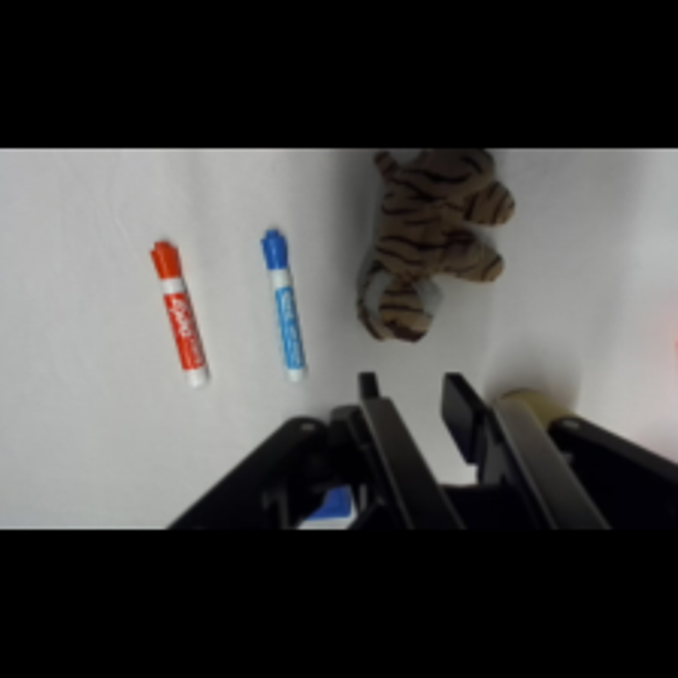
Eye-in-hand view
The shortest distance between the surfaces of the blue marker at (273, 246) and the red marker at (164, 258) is 7.0 cm.
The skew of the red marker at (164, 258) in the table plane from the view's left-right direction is 80 degrees.
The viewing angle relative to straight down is 16 degrees.
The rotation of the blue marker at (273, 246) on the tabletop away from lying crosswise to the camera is 81 degrees.
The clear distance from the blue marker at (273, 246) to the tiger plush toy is 5.4 cm.
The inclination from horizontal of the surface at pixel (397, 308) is 6 degrees.
